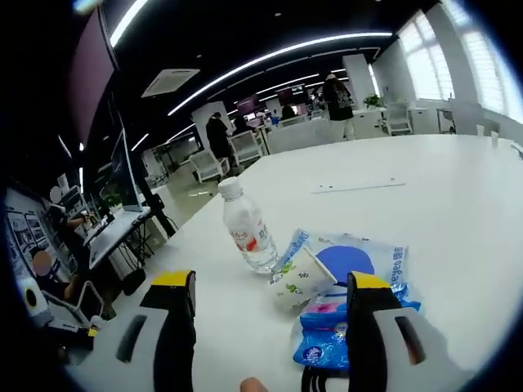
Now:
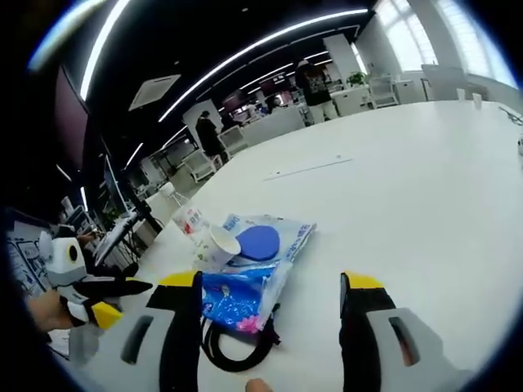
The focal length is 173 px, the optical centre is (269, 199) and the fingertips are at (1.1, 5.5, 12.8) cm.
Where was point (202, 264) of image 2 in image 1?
[292, 296]
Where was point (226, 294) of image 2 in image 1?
[342, 333]
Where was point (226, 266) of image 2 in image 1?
[319, 297]
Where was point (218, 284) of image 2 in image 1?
[330, 323]
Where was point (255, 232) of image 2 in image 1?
[338, 253]
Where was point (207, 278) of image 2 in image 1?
[310, 317]
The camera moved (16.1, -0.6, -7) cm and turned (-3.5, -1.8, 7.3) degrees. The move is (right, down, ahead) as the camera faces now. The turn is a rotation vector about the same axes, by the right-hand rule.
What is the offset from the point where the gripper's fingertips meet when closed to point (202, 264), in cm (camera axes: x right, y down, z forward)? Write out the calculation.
Same point in image 1: (292, 296)
Lens distortion: too large to triangulate
Depth by eye ≈ 25.7 cm
Right of the camera ≈ -11.2 cm
Down from the camera ≈ 10.9 cm
From the fingertips = (right, down, depth) − fingertips = (-11.2, 10.9, 25.7) − (1.1, 5.5, 12.8) = (-12.3, 5.4, 12.9) cm
If I closed now, would that point be between the fingertips? no
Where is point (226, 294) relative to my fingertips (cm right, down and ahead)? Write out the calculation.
Same point in image 1: (342, 333)
Lens distortion: too large to triangulate
Depth by eye ≈ 20.5 cm
Right of the camera ≈ -5.8 cm
Down from the camera ≈ 13.1 cm
From the fingertips = (right, down, depth) − fingertips = (-5.8, 13.1, 20.5) − (1.1, 5.5, 12.8) = (-6.9, 7.6, 7.7) cm
If I closed now, would that point be between the fingertips? no
